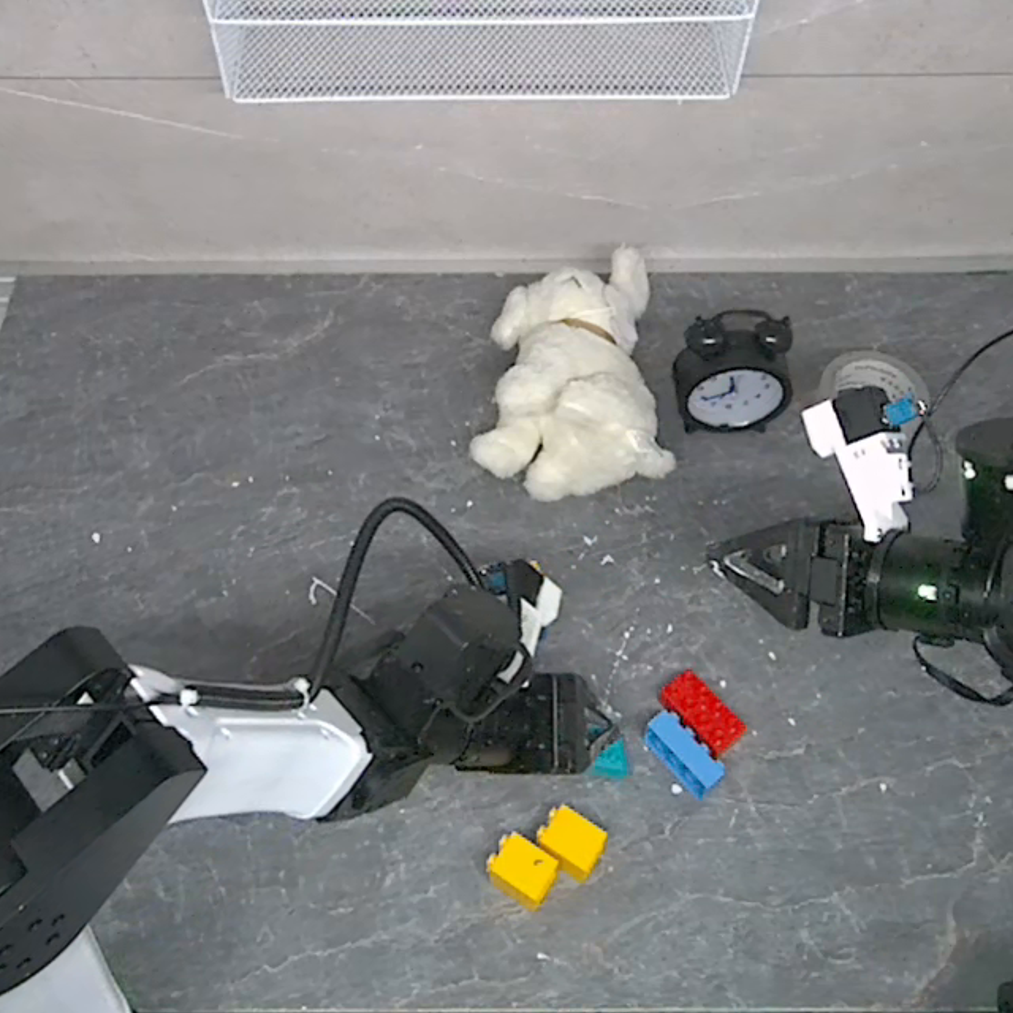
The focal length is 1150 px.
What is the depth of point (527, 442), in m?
1.04
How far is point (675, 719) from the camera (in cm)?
89.3
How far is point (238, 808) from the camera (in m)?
0.58
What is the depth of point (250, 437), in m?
1.10
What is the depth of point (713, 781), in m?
0.86
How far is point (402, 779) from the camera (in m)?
0.69
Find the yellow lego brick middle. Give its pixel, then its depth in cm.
(578, 846), 83.1 cm
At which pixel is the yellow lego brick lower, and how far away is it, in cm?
(527, 871), 81.8 cm
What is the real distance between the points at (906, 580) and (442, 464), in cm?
49.3
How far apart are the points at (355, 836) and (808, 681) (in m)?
0.38
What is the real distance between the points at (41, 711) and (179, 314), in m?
0.74
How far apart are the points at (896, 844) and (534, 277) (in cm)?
57.2
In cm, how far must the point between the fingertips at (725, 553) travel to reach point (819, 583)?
8.8
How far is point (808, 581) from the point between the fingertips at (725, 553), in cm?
9.2
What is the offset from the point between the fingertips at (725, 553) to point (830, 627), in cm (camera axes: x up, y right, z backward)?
-2.7, 3.8, 9.9
